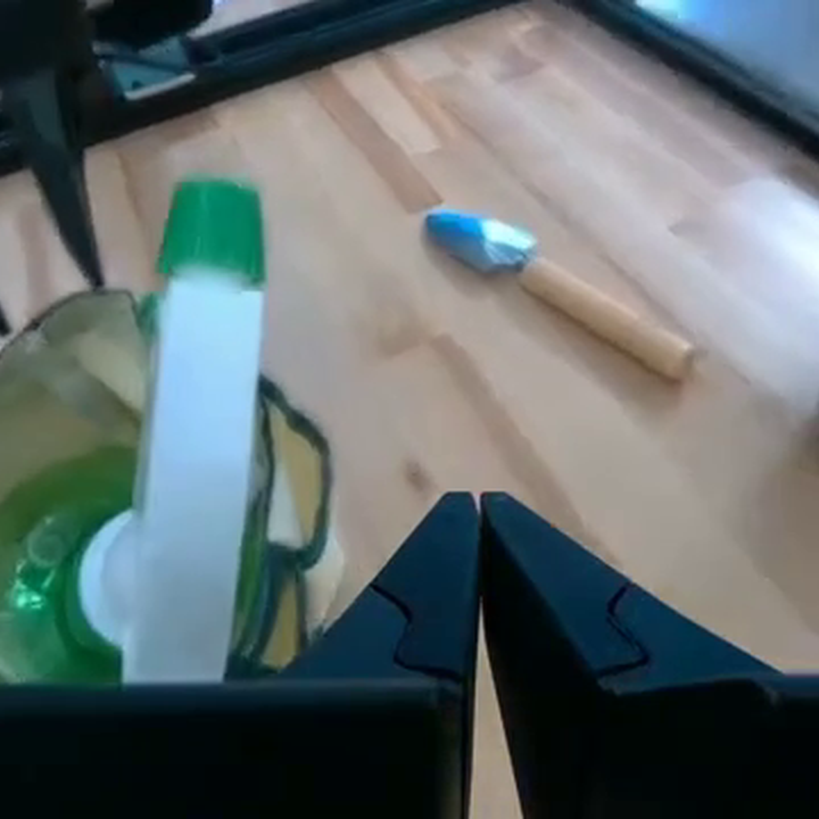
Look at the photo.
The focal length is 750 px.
### Tell me if the fingertips are on the left or right side of the handle at (647,342) as seen in the image.
left

### Which direction, right or left, gets the handle at (647,342) over to the small trowel at (485,242)?
left

